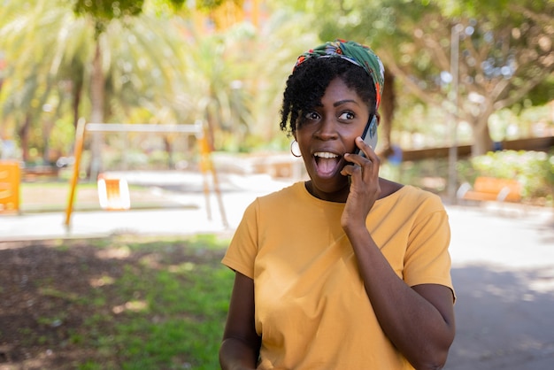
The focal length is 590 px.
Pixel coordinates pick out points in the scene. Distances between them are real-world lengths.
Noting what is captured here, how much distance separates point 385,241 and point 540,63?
19.0 metres

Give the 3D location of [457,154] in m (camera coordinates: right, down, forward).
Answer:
(8.41, -1.42, 27.31)

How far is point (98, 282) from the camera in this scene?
6.54 meters

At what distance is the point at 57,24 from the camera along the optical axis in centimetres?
2130

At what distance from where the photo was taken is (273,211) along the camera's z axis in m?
1.74

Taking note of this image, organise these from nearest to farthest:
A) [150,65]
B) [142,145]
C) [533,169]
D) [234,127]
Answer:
[533,169] → [150,65] → [234,127] → [142,145]

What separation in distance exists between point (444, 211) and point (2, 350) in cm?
392

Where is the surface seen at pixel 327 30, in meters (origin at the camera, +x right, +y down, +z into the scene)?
(1.43, -4.35, 16.56)

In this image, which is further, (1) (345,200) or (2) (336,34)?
(2) (336,34)

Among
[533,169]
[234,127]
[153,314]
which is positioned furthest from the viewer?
[234,127]

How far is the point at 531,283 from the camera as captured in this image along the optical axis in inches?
278

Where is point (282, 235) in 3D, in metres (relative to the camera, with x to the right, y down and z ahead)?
(0.02, 0.14, 1.68)

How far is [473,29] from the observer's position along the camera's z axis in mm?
18859

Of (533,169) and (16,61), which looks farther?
(16,61)

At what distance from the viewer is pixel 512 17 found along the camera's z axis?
15664 millimetres

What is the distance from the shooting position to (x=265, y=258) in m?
1.67

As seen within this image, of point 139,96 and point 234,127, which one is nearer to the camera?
point 139,96

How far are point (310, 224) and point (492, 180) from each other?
593 inches

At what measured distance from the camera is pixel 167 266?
756 centimetres

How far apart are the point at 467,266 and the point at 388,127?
1375 centimetres

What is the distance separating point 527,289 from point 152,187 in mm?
19808

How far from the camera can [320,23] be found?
1723 cm

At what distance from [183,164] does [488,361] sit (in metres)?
38.9
